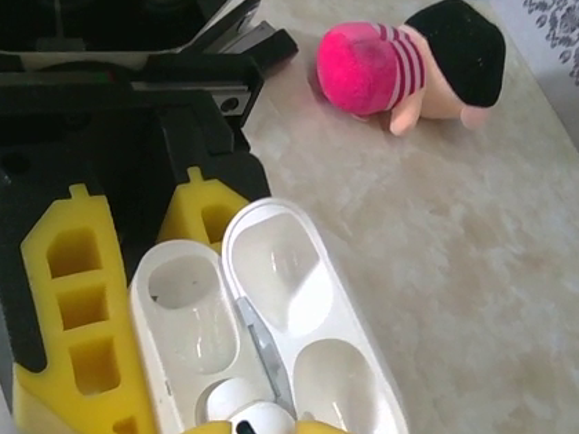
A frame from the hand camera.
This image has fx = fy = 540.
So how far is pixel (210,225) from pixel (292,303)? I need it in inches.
Around 1.3 in
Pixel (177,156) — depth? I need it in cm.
Around 13.1 cm
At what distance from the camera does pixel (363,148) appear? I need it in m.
Around 0.499 m
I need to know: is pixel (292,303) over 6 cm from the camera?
Yes
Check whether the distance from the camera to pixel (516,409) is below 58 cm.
Yes
